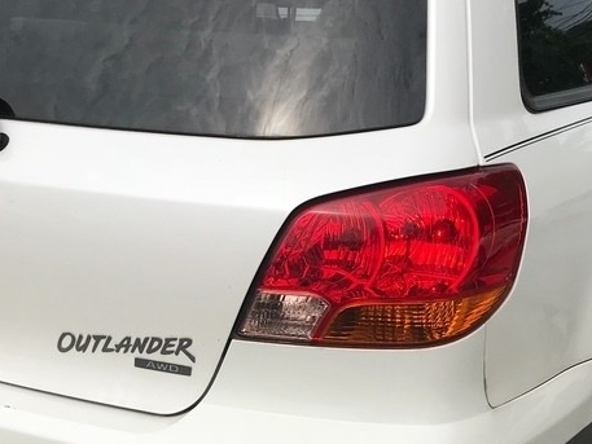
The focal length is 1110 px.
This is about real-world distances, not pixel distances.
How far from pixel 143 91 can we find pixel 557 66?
825mm

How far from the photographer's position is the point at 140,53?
189cm

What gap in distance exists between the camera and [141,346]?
5.85ft

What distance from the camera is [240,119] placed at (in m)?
1.78

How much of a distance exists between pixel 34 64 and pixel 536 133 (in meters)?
0.90

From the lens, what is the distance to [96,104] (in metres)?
1.87

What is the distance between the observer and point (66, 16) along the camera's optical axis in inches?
77.9

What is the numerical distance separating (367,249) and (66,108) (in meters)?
0.58

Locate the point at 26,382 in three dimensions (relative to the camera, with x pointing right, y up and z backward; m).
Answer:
(-0.46, -0.27, -1.87)

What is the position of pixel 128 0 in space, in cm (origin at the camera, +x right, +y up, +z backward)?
(-29, 39, -194)

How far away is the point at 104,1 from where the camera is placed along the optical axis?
1957 millimetres

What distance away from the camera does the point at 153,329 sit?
1.77 meters

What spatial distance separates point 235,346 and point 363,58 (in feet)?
1.66

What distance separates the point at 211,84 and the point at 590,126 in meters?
0.79

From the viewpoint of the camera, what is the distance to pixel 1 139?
1870 millimetres

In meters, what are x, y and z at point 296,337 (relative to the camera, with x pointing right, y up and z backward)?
(0.00, -0.18, -1.71)

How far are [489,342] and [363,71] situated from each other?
48 centimetres

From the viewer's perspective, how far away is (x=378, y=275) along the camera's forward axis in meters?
1.71
